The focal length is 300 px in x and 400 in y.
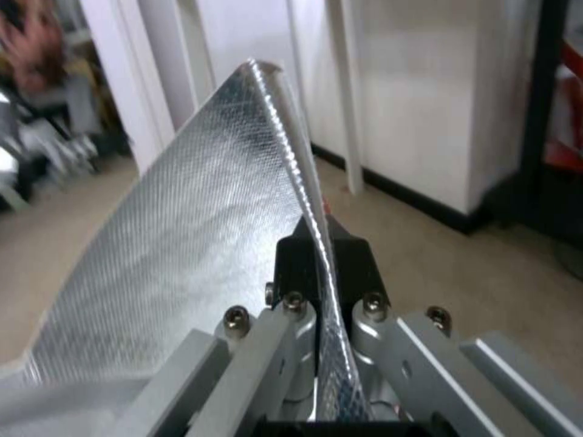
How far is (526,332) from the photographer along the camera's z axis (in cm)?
59.0

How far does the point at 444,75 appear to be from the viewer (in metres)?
0.758

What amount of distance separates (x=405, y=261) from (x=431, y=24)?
1.525 feet

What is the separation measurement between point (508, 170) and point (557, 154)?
114mm

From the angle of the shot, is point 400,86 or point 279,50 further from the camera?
point 279,50

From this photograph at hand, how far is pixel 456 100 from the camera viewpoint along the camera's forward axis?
2.468ft

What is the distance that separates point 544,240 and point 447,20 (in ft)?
1.591

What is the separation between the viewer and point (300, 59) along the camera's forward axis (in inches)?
52.29

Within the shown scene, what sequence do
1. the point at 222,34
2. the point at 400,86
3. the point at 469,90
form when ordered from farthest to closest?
the point at 222,34 → the point at 400,86 → the point at 469,90

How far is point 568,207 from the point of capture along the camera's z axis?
2.307 ft

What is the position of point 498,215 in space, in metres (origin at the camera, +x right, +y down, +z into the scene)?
(0.585, -0.015, 0.826)

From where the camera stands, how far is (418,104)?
0.861 metres

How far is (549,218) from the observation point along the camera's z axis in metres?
0.696

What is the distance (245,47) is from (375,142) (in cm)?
64.6

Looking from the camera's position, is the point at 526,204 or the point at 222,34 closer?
the point at 526,204

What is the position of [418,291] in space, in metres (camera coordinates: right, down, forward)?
(0.309, 0.126, 0.719)

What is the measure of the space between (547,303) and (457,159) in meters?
0.327

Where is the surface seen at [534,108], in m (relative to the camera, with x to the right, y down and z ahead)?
(0.589, -0.207, 0.709)

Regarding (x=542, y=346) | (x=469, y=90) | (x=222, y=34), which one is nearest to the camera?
(x=542, y=346)

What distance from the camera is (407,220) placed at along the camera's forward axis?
92.8 centimetres

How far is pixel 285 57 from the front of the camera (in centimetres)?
136.3

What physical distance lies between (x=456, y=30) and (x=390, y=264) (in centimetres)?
46.0

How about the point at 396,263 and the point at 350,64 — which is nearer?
the point at 396,263
